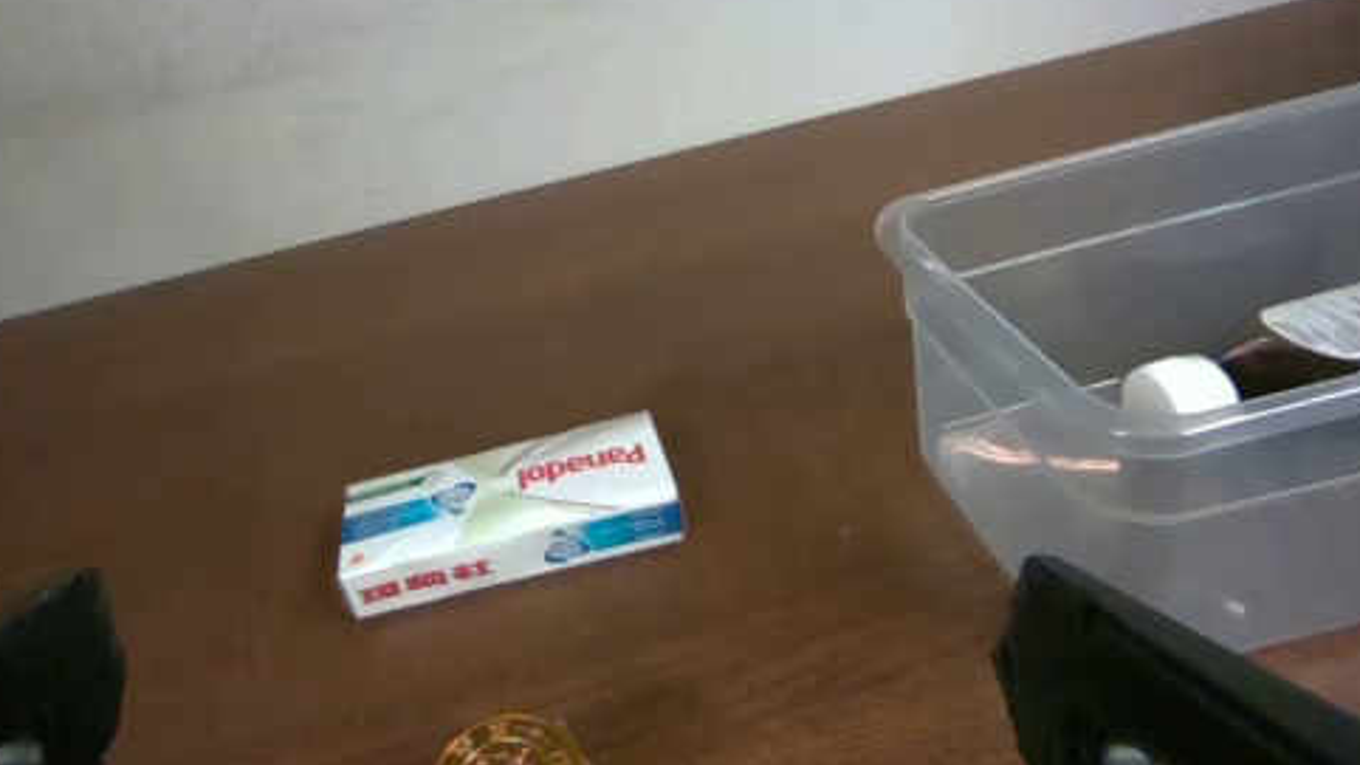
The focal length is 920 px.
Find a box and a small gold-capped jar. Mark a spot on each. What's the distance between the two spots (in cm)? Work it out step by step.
Box: pixel (545, 506), depth ≈ 32.6 cm
Small gold-capped jar: pixel (531, 749), depth ≈ 21.4 cm
Offset across the image ≈ 3.1 cm
Depth offset = 32.6 - 21.4 = 11.2 cm
Total distance = sqrt(offset across the image^2 + depth offset^2) = sqrt(3.1^2 + 11.2^2) = 11.6 cm
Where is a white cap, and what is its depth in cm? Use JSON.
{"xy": [1178, 385], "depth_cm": 28.5}
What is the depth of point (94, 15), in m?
0.556
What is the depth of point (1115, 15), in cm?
64.2
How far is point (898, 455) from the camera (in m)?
0.346
